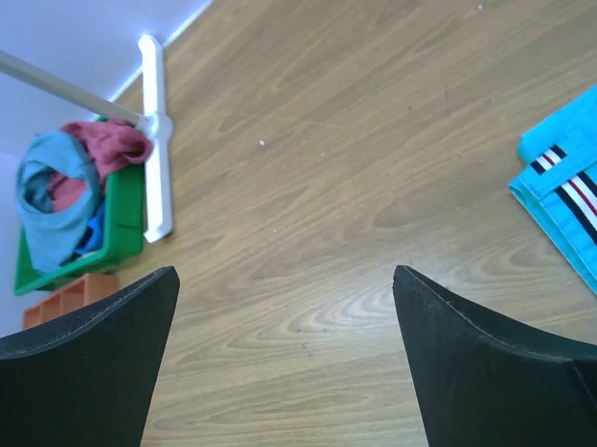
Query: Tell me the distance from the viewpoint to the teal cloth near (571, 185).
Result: About 8.9 inches.
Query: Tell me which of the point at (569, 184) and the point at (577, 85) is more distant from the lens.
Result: That's the point at (577, 85).
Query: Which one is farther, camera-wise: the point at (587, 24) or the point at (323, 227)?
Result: The point at (323, 227), I'd say.
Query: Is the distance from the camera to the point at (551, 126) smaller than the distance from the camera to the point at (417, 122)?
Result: yes
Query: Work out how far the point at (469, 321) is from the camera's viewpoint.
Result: The depth is 3.5 inches.
